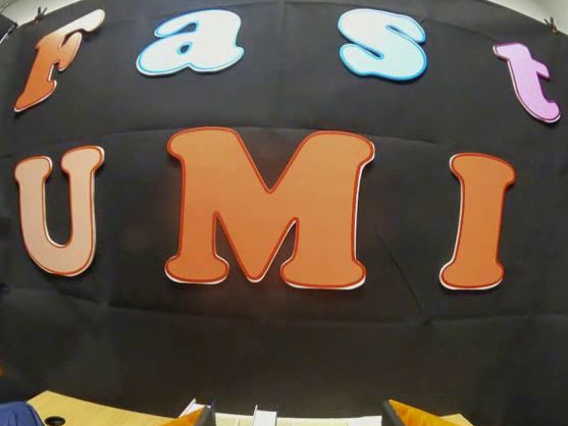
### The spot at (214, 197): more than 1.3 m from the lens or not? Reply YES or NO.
NO

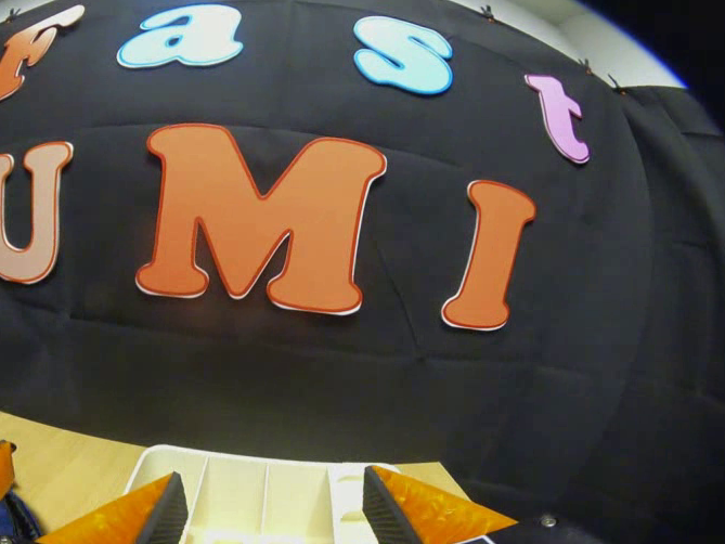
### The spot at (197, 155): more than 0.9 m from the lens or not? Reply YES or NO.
NO

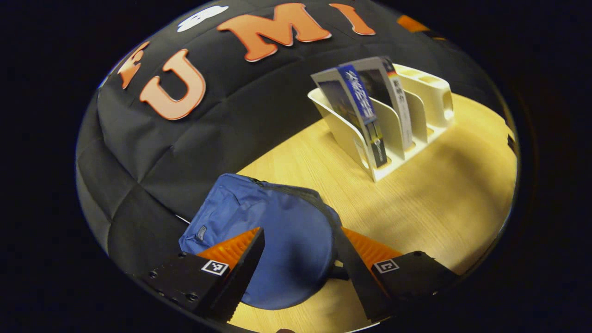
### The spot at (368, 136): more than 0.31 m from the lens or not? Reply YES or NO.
NO

